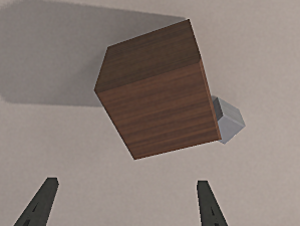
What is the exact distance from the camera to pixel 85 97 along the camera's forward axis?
0.177 metres

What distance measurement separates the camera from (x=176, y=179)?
228mm

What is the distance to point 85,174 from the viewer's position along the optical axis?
22.5 cm

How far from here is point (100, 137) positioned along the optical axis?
7.81 inches

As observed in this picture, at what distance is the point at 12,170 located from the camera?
0.732ft

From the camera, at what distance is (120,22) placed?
146 millimetres

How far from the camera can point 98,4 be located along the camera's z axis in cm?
14.0
